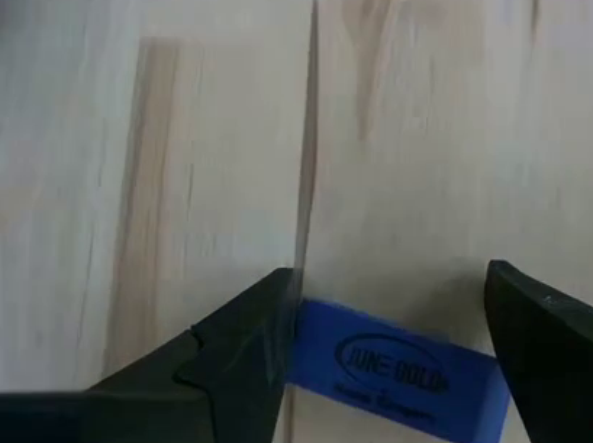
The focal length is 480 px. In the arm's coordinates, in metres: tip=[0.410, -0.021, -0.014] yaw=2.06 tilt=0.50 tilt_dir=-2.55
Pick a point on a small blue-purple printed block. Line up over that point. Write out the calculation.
Small blue-purple printed block: at (396, 371)
Where the gripper would land: (398, 292)
Offset right in the image: about -0.001 m
Offset up in the image: about -0.015 m
Image right, in the arm's axes = (cos(yaw), sin(yaw)) = (cos(2.06), sin(2.06)) = (-0.470, 0.883)
Image up, in the arm's axes = (-sin(yaw), cos(yaw)) = (-0.883, -0.470)
Move = offset right * image right + offset up * image up = -0.001 * (-0.470, 0.883) + (-0.015) * (-0.883, -0.470) = (0.014, 0.006) m
New position = tip + move = (0.410, -0.021) + (0.014, 0.006) = (0.424, -0.015) m
Distance to move = sqrt(0.014^2 + 0.006^2) = 0.015 m
Lined up already (within 0.02 m)? 0.015 < 0.02, so yes
